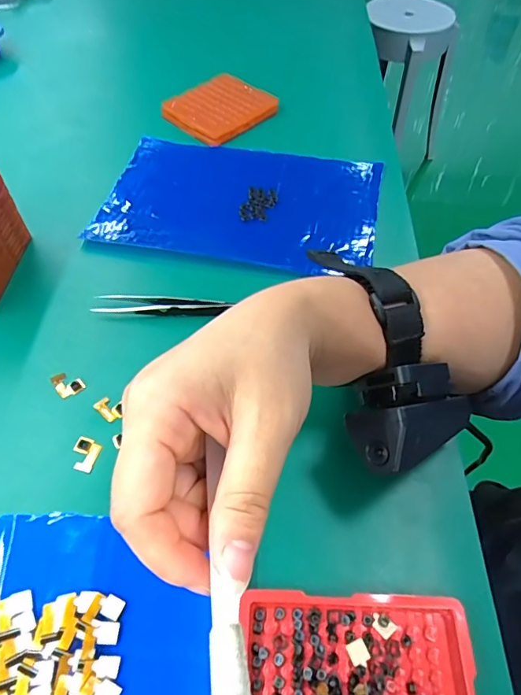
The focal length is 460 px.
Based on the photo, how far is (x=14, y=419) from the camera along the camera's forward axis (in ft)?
0.87

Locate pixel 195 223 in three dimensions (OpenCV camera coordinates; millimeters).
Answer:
(-51, -98, 361)

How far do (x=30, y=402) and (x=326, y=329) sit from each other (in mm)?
185

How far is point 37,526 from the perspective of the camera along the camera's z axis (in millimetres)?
233

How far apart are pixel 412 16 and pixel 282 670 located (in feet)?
4.79

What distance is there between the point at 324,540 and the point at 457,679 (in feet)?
0.25

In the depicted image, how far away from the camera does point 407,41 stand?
1194mm

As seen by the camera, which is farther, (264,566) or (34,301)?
(34,301)

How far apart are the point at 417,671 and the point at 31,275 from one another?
33.5 centimetres

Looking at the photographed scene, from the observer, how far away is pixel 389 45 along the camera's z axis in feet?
3.98

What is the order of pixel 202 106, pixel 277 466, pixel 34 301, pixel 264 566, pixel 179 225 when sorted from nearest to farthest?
pixel 277 466 → pixel 264 566 → pixel 34 301 → pixel 179 225 → pixel 202 106

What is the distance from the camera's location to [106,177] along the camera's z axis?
0.41 metres

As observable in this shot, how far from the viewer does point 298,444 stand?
259 mm

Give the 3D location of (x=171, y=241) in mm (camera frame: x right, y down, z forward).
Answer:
(-67, -80, 343)

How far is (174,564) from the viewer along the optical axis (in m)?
0.15

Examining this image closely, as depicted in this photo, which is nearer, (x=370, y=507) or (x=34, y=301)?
(x=370, y=507)

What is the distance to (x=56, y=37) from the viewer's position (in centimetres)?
56.6

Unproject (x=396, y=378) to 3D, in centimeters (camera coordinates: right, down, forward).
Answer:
(6.3, 1.4, 21.3)

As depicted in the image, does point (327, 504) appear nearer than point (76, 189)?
Yes

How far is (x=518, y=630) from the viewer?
0.28m

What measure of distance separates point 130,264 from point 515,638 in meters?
0.35

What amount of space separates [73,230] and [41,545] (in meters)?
0.24

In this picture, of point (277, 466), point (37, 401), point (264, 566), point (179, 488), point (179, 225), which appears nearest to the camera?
point (277, 466)
